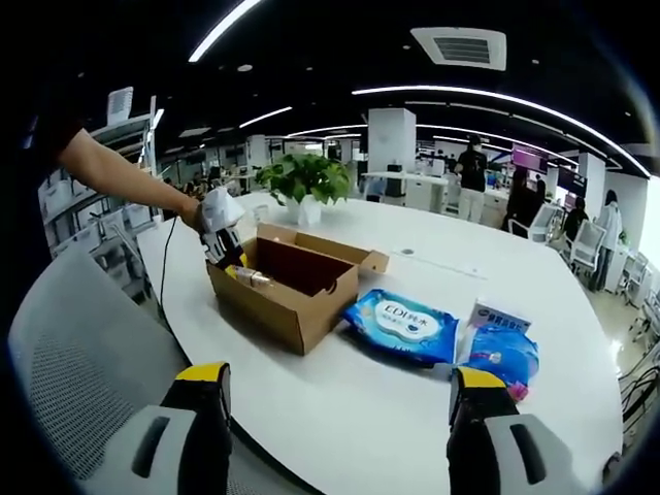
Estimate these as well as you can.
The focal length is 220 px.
- further back: the spot at (506, 230) or the spot at (193, 264): the spot at (506, 230)
- depth reading for the spot at (514, 250): 0.7 meters
- est. distance the spot at (506, 230) to the spot at (387, 124): 4.1 meters
- distance camera to the spot at (274, 136): 5.2 meters
- measured depth of the spot at (435, 183): 2.8 meters
- the spot at (387, 124) camera range: 4.6 meters
- distance between the spot at (435, 183) and the spot at (193, 264): 3.2 meters
